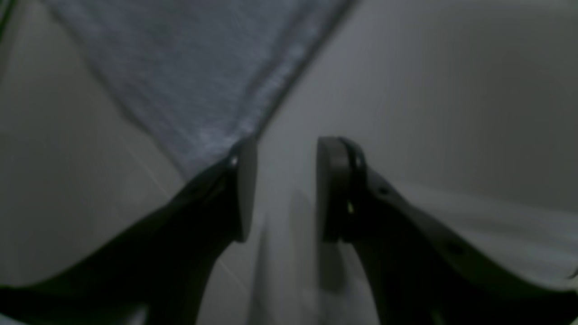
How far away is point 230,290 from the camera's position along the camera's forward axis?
6.47 inches

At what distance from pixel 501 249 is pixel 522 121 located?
0.053 m

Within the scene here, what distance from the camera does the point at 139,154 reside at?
216mm

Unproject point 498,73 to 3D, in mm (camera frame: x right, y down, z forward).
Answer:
(86, -39, 102)

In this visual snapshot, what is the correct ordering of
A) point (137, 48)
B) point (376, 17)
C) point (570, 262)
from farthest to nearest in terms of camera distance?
1. point (137, 48)
2. point (376, 17)
3. point (570, 262)

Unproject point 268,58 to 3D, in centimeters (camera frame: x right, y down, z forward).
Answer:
(-1.6, -6.8, 15.5)

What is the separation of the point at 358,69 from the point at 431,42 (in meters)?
0.035

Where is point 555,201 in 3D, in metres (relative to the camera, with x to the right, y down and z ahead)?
(0.101, 0.014, 0.093)

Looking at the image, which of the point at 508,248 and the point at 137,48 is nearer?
the point at 508,248

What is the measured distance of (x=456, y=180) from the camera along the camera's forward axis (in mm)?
108

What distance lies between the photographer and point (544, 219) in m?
0.094

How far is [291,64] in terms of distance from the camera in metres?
0.148

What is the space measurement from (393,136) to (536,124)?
0.174 ft

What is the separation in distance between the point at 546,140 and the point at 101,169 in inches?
12.79

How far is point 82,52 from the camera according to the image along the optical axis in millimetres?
269

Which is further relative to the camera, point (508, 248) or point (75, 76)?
point (75, 76)

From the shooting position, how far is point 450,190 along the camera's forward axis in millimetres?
108

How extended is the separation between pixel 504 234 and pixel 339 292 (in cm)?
8.1

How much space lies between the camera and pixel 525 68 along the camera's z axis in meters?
0.097

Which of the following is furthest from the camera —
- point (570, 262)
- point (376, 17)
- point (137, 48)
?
point (137, 48)

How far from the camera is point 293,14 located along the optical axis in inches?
5.81

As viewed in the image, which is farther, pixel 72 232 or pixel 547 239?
pixel 72 232

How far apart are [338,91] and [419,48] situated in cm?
4.3
